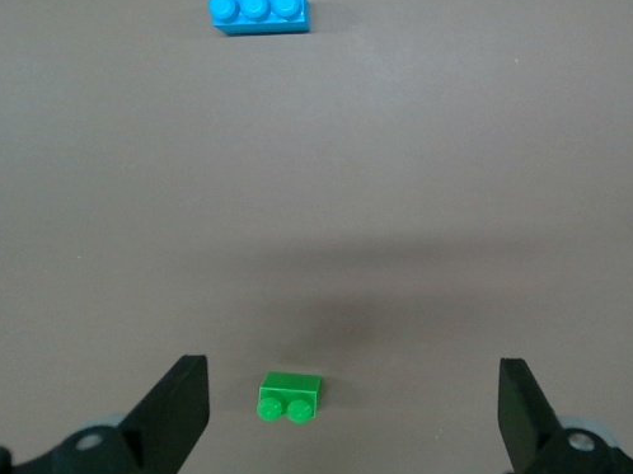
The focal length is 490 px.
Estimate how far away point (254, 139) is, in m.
0.55
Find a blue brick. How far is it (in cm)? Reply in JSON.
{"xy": [258, 10], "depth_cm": 48.2}
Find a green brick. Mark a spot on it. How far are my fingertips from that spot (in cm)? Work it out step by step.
Where the fingertips would meet: at (355, 368), depth: about 16.4 cm
Green brick: at (289, 397), depth: about 52.5 cm
Forward = object depth - fingertip depth = 52.5 - 16.4 = 36.1 cm
Right of the fingertips: about -9.4 cm
Down from the fingertips: about 16.8 cm
Distance = sqrt(forward^2 + right^2 + down^2) = sqrt(36.1^2 + (-9.4)^2 + 16.8^2) = 40.9 cm
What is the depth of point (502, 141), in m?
0.55
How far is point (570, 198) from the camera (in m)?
0.56
